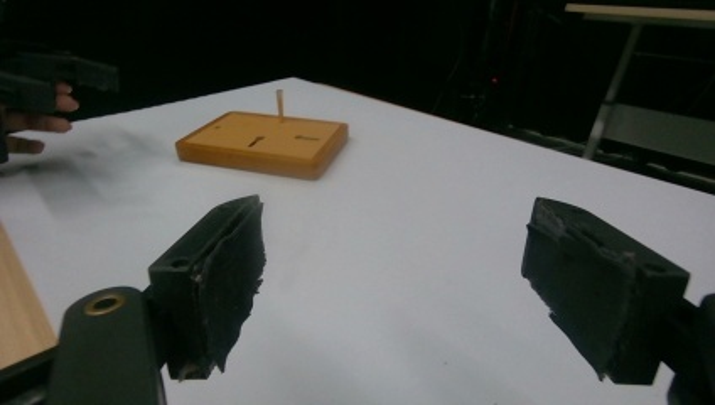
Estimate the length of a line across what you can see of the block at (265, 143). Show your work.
Real size ≈ 17.5 cm
Opposite edges: (187, 135), (338, 152)
Size in the image = sqrt((338 - 187)^2 + (152 - 135)^2) = 152 px
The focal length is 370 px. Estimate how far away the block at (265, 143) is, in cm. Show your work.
Depth = focal length * real size / size in the image = 370 * 17.5 / 152 = 42.6 cm
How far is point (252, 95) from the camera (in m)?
0.645
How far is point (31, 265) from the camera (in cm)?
26.6
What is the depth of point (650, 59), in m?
1.524
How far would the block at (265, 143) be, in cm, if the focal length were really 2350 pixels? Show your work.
Depth = focal length * real size / size in the image = 2350 * 17.5 / 152 = 270.6 cm
